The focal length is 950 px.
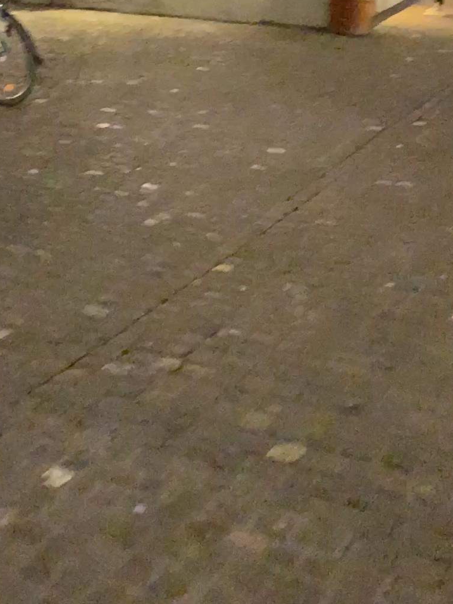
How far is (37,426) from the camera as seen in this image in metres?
2.56

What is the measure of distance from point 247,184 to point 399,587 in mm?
3041

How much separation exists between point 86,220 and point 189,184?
2.44 ft

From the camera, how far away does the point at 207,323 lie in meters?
3.23

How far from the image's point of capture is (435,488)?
7.58ft

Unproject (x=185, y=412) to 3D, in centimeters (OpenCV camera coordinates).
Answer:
(-11, 31, 264)

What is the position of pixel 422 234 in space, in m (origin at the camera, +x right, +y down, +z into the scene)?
(0.83, -0.29, 4.06)

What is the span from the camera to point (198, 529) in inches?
84.5

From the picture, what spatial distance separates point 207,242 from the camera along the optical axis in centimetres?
401

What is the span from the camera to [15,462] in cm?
239

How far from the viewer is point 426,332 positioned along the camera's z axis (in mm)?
3194

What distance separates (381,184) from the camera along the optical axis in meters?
4.72

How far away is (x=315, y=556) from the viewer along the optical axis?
207cm

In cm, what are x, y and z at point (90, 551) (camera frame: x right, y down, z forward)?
(-29, 54, 207)
